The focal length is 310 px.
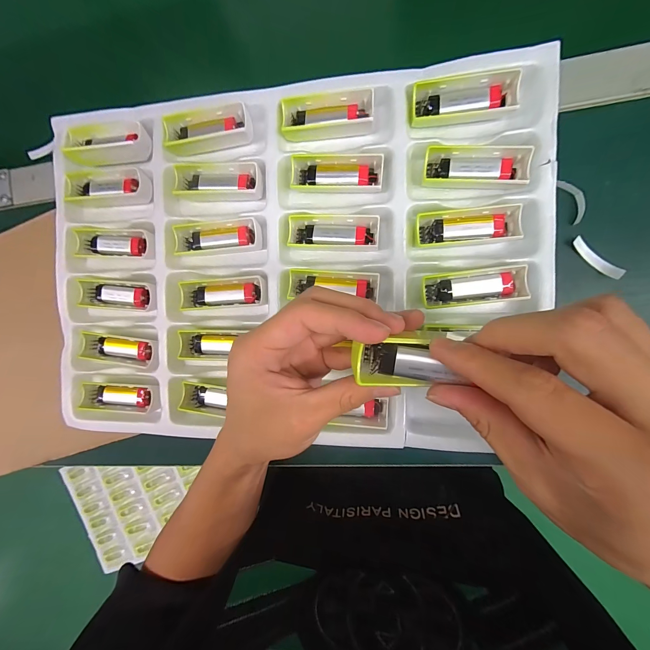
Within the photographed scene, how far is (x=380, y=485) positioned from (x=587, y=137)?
1.553 ft

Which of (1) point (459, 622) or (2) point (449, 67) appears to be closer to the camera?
(1) point (459, 622)

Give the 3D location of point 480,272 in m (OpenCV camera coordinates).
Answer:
(0.128, -0.044, 0.252)

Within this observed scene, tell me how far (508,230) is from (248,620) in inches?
13.63

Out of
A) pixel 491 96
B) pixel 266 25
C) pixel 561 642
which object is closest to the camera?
pixel 561 642

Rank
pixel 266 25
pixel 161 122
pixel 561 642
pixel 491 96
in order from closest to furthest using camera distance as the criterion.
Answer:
pixel 561 642, pixel 491 96, pixel 161 122, pixel 266 25

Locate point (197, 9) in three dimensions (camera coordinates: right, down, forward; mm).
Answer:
(-294, -723, 701)

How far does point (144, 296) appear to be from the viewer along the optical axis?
298mm

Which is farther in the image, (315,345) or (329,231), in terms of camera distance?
(329,231)

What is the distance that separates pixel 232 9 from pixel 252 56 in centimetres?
10.1

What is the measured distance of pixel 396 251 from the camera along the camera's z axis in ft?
0.854

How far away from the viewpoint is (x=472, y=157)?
0.249 m

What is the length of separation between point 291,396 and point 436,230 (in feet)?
0.606

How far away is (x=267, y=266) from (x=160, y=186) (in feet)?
0.439

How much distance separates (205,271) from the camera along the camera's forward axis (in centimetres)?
29.6

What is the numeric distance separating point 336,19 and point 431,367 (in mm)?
1102

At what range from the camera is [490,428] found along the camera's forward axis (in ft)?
0.465

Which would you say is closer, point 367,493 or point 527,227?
point 527,227

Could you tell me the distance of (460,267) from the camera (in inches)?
10.11

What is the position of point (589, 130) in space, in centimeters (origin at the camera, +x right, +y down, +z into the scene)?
(31.5, -23.2, 36.4)

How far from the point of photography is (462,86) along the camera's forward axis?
24.3 cm

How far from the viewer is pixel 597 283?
0.252m

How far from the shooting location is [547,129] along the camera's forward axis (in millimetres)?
234
